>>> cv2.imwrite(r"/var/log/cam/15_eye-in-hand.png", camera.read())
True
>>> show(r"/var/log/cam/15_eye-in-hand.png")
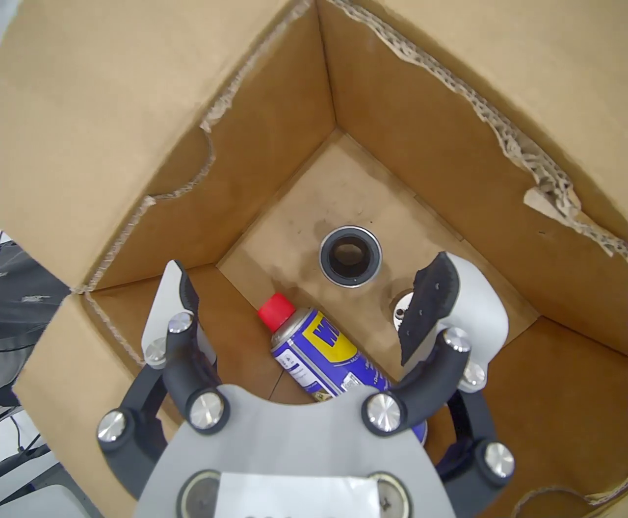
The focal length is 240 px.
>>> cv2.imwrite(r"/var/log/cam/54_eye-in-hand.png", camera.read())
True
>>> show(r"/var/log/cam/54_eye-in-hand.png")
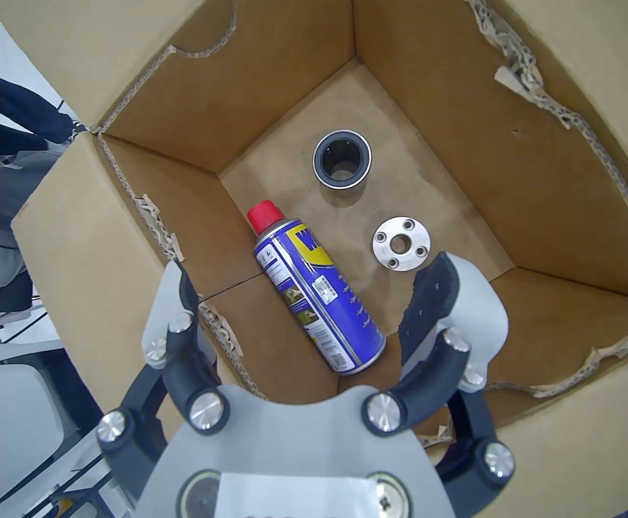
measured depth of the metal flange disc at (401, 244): 0.255 m
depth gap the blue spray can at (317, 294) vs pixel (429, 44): 0.083 m
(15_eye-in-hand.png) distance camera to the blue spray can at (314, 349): 0.211 m
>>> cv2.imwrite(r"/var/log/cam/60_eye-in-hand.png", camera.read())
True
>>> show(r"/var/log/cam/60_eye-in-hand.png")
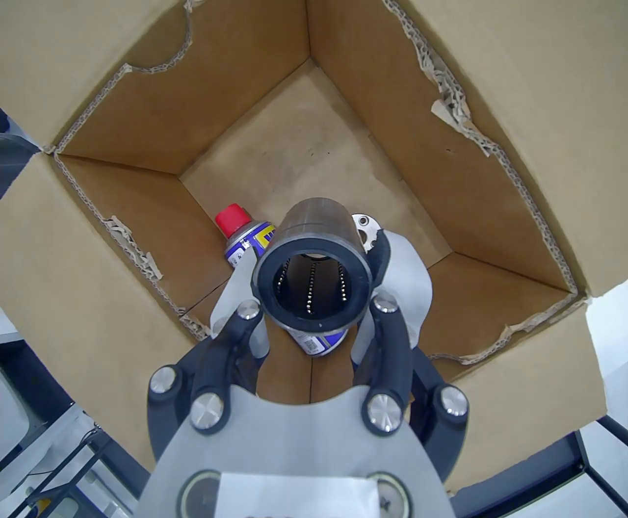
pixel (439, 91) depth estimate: 0.131 m
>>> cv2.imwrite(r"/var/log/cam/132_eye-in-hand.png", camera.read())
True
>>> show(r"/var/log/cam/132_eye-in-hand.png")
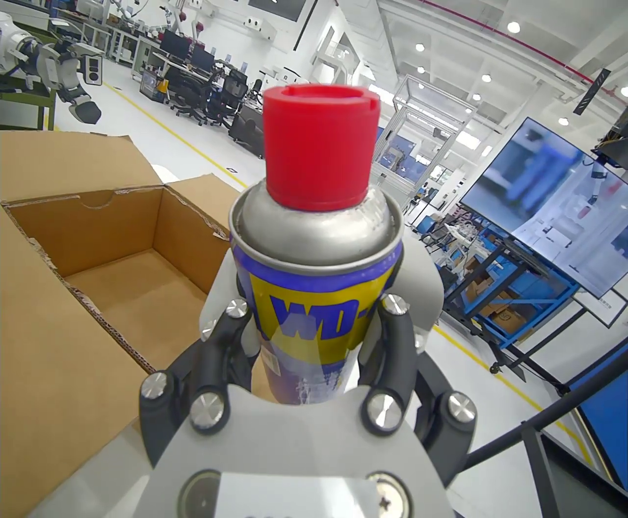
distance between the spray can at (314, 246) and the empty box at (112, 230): 0.473 m
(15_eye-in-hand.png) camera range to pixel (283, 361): 0.219 m
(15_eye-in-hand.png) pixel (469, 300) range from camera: 0.073 m
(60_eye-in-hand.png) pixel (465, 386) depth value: 0.155 m
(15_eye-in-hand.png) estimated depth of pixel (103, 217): 0.128 m
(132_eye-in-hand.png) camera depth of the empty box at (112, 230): 0.400 m
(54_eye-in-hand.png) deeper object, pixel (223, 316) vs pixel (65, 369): pixel (65, 369)
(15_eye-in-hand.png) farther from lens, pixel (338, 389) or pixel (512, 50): pixel (338, 389)
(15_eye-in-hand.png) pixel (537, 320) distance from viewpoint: 0.221 m
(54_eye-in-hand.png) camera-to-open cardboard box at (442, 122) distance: 0.192 m
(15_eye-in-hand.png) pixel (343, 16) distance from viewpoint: 0.102 m
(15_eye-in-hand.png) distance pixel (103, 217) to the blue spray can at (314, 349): 0.183 m
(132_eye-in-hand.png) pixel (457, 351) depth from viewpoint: 2.067 m
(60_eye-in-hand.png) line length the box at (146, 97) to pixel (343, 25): 0.159 m
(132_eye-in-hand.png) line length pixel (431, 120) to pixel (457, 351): 2.979 m
